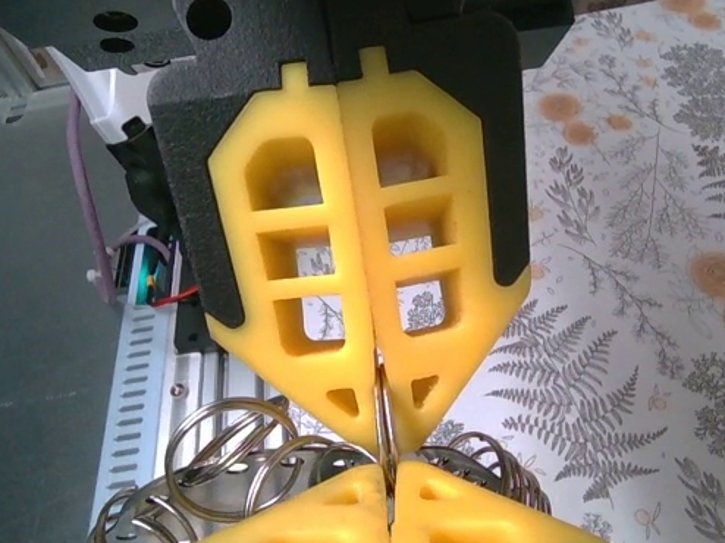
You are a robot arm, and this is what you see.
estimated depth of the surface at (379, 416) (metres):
0.094
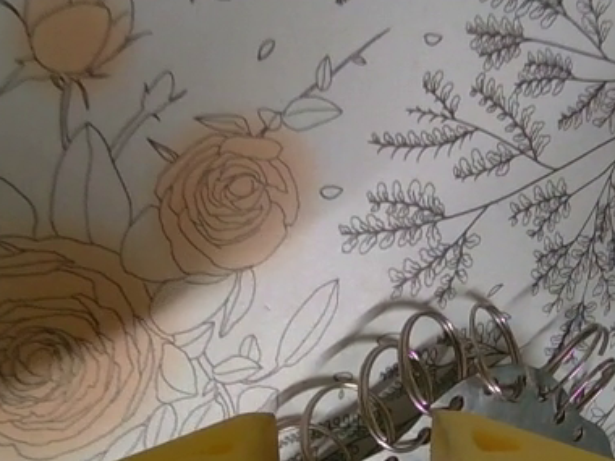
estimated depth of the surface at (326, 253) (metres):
0.127
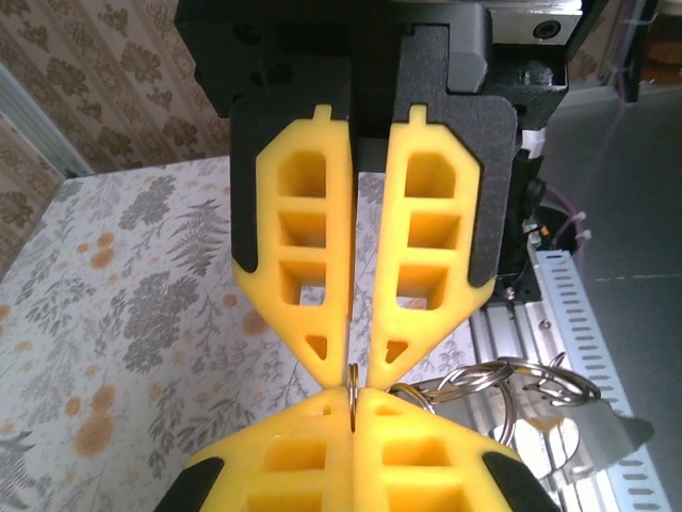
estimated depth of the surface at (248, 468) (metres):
0.062
